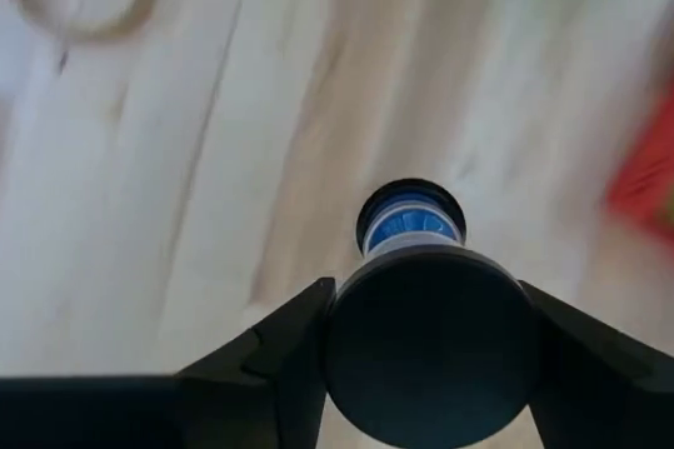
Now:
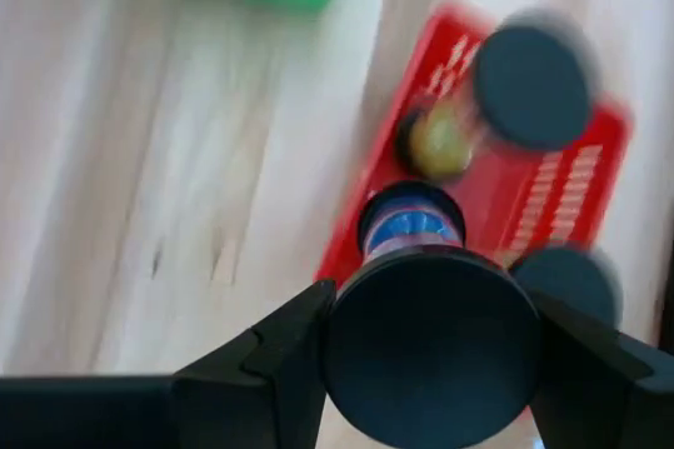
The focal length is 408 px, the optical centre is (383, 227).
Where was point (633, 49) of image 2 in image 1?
out of view
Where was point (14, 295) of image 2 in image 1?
[365, 179]
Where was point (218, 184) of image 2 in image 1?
[530, 94]
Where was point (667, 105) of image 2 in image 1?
out of view
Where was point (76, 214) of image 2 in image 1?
[414, 113]
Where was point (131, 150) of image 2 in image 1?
[461, 57]
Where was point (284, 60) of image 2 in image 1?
out of view
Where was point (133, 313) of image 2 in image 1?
hidden
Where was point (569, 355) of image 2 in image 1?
on the gripper
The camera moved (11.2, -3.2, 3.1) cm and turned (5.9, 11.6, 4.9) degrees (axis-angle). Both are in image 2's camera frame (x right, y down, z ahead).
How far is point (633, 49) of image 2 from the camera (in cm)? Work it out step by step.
In image 1: out of view, so can't triangulate
Depth ≈ 27.9 cm
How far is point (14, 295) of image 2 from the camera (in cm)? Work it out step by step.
In image 1: (365, 179)
Lens distortion: small
With the camera's turn undone = (365, 179) rotated by (-5.9, -11.6, -4.9) degrees = (278, 226)
Shift in x = 278 − 14 = 264 px
Pixels from centre = 278 − 383 = -105 px
Depth = (focal length × move right − pixels from centre × move ahead) ÷ shift = (408 × 11.2 − (-105) × 3.1) ÷ 264 = (4569.6 − (-325.5)) ÷ 264 = 4895.1 ÷ 264 = 18.5 cm
